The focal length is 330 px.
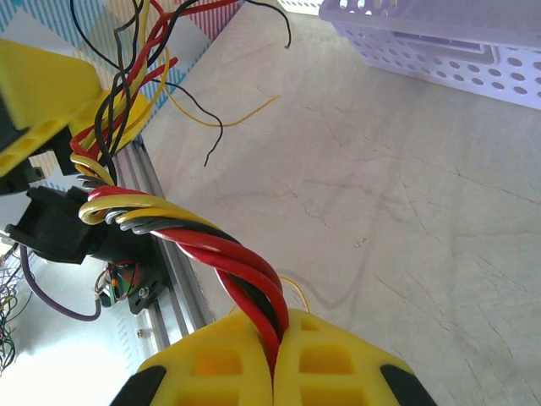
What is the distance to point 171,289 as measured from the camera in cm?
40.7

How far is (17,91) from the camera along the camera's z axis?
123 mm

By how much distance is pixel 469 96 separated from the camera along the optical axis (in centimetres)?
26.7

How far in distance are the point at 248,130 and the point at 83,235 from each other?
23.9 centimetres

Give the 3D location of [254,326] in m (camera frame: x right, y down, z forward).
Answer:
(-0.003, 0.030, 0.082)

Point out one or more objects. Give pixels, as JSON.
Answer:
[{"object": "twisted cables", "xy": [228, 254]}]

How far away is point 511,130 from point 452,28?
90 mm

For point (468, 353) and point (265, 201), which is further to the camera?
point (265, 201)

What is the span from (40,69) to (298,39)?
15.30 inches

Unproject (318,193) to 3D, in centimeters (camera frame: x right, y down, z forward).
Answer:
(5.0, -1.1, 32.5)

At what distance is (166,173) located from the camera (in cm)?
53.0

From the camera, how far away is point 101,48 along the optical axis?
1.943 ft

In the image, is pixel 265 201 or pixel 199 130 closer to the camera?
pixel 265 201

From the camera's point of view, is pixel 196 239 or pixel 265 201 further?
pixel 265 201

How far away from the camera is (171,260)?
424 mm

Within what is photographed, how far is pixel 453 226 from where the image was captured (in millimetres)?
237

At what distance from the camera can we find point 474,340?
0.667ft

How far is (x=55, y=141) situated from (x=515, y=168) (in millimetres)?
312
